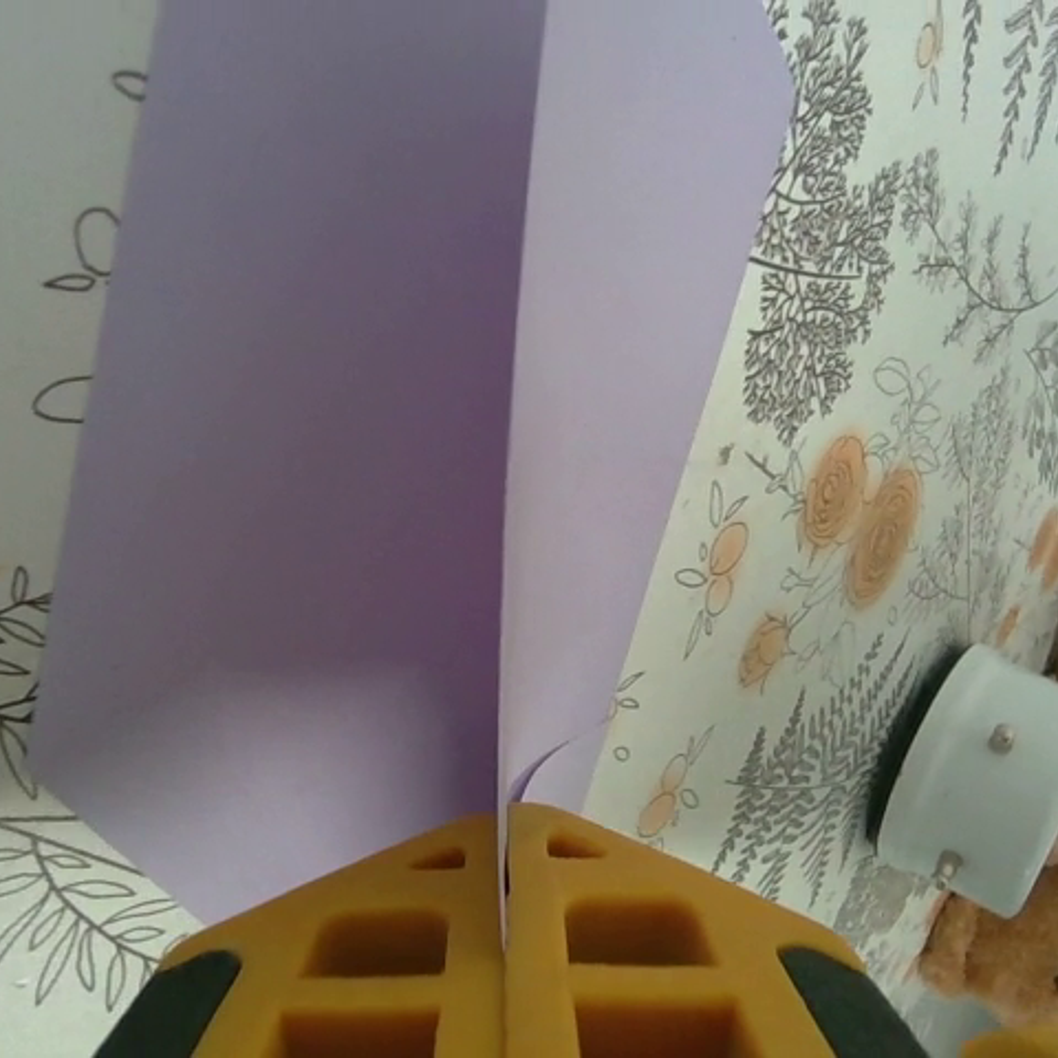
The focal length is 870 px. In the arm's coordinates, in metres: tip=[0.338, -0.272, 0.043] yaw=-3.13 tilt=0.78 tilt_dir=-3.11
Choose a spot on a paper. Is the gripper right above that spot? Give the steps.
Paper: at (289, 583)
Going straight down, the gripper lands at: (341, 730)
Offset right in the picture ≈ -0.005 m
Offset up in the picture ≈ 0.024 m
Picture right, in the arm's axes = (cos(yaw), sin(yaw)) = (cos(-3.13), sin(-3.13)) = (-1.000, -0.012)
Picture up, in the arm's axes = (-sin(yaw), cos(yaw)) = (0.012, -1.000)
Move = offset right * picture right + offset up * picture up = -0.005 * (-1.000, -0.012) + 0.024 * (0.012, -1.000) = (0.005, -0.024) m
Goal = tip + move = (0.338, -0.272) + (0.005, -0.024) = (0.343, -0.296) m
Distance to move = sqrt(0.005^2 + (-0.024)^2) = 0.025 m
Lined up (within 0.02 m)? 0.025 >= 0.02, so no
